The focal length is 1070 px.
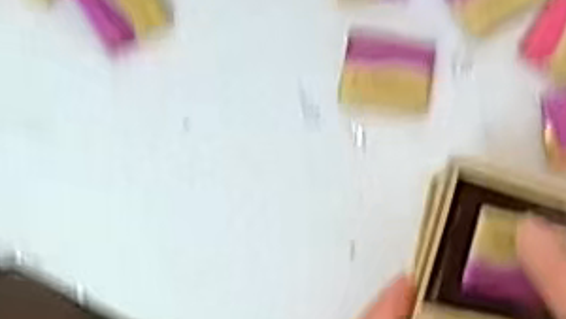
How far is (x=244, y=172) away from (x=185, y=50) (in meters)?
0.061

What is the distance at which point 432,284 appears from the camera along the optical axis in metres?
0.415

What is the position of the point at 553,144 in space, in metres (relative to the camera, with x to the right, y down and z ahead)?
(0.120, -0.007, 0.465)

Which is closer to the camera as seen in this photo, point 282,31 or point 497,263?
point 497,263

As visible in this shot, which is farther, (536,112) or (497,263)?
(536,112)

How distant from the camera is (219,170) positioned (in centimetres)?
49.4

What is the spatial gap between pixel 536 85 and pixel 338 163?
9.6cm

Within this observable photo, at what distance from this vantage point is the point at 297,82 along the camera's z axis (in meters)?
0.486

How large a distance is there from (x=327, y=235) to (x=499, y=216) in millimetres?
102

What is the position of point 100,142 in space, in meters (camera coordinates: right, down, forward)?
(-0.082, -0.007, 0.499)

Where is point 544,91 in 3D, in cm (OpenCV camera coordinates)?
(11.6, -3.1, 46.6)

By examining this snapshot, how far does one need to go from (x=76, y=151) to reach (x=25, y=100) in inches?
1.27

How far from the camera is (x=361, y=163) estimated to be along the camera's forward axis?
1.588ft

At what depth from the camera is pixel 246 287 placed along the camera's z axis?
1.622ft

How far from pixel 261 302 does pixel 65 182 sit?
104 mm

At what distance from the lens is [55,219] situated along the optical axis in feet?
1.645

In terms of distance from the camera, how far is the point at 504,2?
469 mm

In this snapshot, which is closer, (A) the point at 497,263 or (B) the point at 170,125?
(A) the point at 497,263

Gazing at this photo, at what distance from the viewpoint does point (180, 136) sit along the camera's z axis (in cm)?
49.5

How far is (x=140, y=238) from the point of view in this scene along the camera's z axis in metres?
0.498

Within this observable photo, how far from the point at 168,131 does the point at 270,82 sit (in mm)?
51
